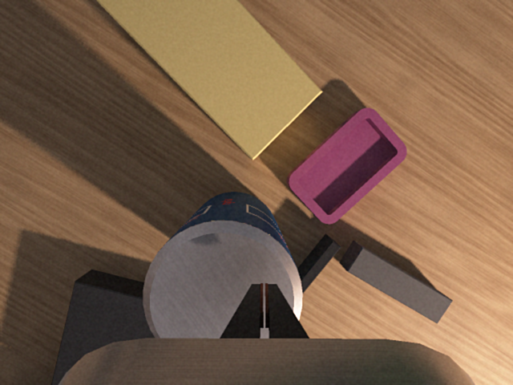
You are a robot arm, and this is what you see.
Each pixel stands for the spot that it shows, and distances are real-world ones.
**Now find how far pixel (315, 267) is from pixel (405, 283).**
Approximately 69 millimetres

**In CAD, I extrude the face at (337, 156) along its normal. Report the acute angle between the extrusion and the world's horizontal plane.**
Approximately 90 degrees

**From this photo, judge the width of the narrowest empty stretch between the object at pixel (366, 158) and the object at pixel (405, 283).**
Approximately 25 millimetres

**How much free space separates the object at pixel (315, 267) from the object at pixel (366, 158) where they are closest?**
Approximately 10 millimetres

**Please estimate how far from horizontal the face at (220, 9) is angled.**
Approximately 0 degrees

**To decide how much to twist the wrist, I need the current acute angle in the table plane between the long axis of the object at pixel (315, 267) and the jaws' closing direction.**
Approximately 51 degrees

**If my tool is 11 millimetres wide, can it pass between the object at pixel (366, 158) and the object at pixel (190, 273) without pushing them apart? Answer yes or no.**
Yes

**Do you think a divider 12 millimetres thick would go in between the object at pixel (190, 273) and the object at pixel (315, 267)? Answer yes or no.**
Yes

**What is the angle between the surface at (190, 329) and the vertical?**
Approximately 90 degrees

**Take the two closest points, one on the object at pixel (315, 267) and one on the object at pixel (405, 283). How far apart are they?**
Approximately 14 millimetres

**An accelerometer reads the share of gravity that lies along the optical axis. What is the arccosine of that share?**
Approximately 6 degrees

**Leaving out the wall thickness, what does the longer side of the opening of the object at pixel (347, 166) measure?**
Approximately 69 millimetres

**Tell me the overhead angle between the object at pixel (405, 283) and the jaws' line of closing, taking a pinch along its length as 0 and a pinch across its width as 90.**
Approximately 31 degrees

